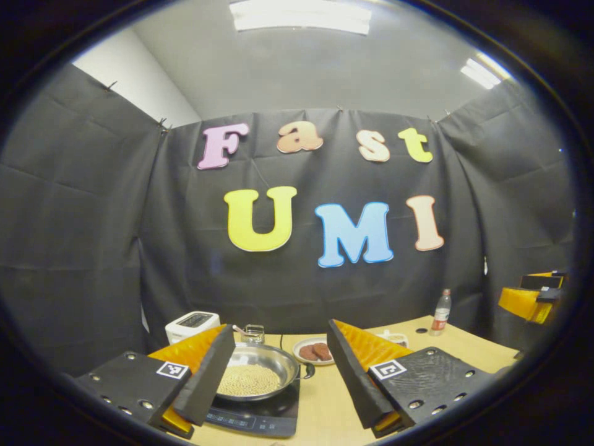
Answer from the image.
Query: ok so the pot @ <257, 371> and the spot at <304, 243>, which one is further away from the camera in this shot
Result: the spot at <304, 243>
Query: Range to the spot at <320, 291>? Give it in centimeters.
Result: approximately 86.6 cm
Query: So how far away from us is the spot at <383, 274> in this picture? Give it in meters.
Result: approximately 0.871 m
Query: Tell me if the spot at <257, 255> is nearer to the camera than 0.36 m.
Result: no
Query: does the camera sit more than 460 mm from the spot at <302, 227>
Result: yes
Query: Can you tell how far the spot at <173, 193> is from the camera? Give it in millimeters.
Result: approximately 944 mm
